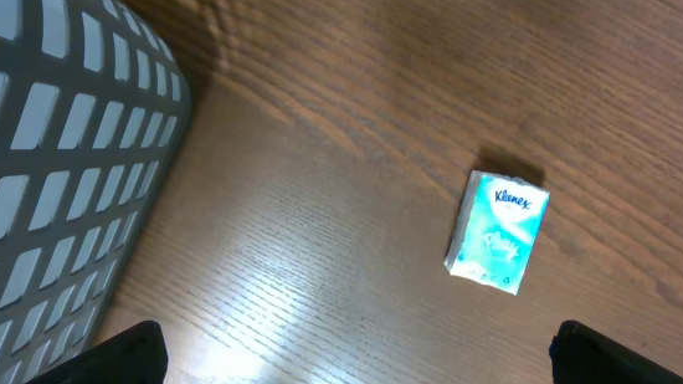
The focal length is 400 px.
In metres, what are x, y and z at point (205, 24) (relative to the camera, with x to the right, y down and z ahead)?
(-0.102, -0.126, 0.308)

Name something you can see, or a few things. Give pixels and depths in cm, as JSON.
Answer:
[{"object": "Kleenex pack", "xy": [499, 231], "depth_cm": 27.0}, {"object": "basket", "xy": [41, 164], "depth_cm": 15.7}]

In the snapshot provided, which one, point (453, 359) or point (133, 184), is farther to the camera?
point (453, 359)

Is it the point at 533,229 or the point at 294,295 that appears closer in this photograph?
the point at 533,229

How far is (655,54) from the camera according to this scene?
0.930ft

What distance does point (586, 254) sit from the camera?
0.30m

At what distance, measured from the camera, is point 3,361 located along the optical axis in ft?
0.64

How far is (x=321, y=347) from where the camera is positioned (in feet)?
1.04

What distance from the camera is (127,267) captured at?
325 mm

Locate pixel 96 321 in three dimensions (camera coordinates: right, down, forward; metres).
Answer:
(-0.182, 0.096, 0.301)

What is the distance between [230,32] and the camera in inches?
12.10

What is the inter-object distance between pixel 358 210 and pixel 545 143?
148 millimetres

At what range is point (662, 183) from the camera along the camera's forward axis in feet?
0.95

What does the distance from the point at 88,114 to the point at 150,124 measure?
0.06m

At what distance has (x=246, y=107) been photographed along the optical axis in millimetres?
310

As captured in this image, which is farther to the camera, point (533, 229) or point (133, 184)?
point (533, 229)

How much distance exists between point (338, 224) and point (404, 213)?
0.05 m

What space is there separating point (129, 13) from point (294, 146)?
5.43 inches
